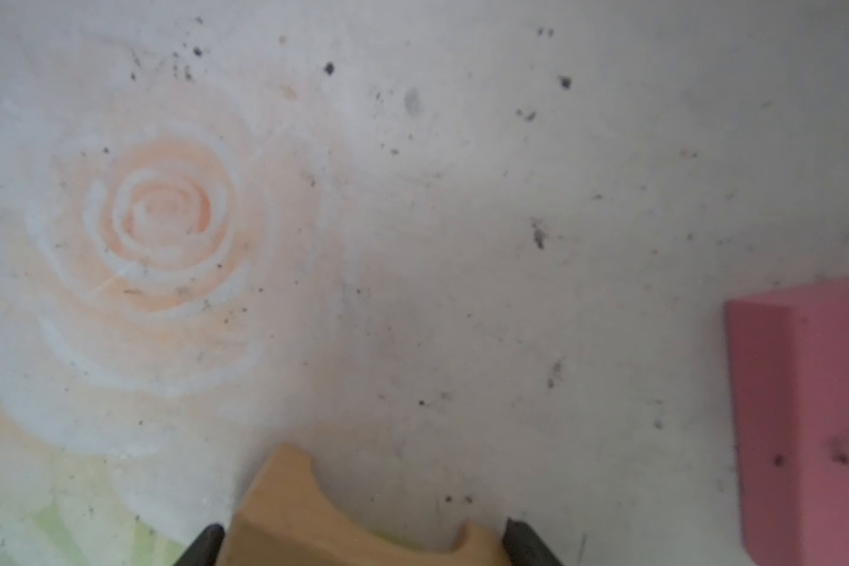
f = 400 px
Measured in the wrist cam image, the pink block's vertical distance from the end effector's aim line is 48 mm up.
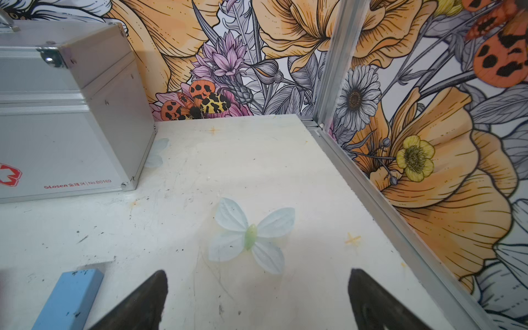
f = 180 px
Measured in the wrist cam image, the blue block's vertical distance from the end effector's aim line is 72 mm down.
